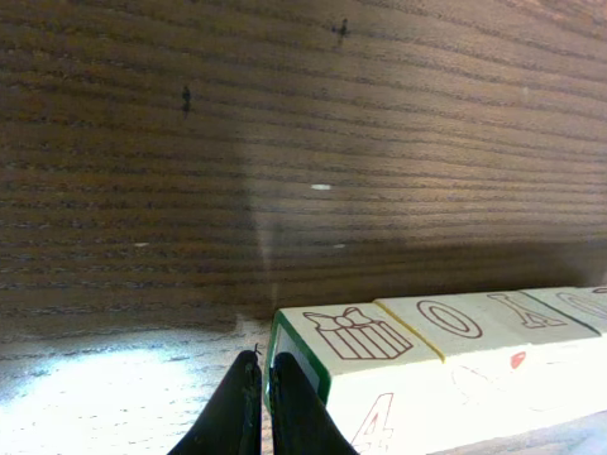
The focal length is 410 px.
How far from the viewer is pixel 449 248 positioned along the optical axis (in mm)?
131

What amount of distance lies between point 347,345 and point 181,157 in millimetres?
56

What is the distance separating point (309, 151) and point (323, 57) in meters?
0.021

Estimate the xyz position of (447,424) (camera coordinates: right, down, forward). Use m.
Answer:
(0.036, 0.050, 0.107)

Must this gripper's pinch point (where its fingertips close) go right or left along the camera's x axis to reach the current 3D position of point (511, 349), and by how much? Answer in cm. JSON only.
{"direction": "right", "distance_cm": 6.2}

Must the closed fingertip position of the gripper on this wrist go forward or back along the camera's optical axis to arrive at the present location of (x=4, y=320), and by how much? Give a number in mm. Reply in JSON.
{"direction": "back", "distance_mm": 18}

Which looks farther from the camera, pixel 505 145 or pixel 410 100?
pixel 505 145

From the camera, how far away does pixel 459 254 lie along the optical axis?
135 mm

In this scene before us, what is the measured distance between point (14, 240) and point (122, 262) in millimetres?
20

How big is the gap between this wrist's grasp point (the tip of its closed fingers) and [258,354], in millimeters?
15

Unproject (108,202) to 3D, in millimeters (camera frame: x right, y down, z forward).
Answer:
(-39, -5, 79)

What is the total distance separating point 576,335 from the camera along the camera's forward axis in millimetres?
120

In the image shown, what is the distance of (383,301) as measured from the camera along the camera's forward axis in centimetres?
12.1

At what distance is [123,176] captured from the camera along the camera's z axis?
79 millimetres

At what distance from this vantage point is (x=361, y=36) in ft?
0.310

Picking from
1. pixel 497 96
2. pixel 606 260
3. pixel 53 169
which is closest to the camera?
pixel 53 169

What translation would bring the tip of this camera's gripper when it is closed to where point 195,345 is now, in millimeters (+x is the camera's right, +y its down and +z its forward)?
(-17, -5, 5)

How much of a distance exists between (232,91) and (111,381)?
0.233 ft

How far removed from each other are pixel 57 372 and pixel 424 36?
115 millimetres

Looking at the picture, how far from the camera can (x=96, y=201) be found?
7.8 centimetres

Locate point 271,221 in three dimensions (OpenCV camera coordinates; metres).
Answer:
(-0.008, -0.001, 0.098)

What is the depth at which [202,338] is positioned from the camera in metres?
0.100

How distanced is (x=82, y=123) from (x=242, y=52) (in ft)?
0.113

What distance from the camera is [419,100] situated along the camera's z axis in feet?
0.354

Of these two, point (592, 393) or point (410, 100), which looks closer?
point (410, 100)

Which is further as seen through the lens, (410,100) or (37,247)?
(410,100)

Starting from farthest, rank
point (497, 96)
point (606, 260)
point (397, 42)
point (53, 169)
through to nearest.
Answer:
point (606, 260) > point (497, 96) > point (397, 42) > point (53, 169)
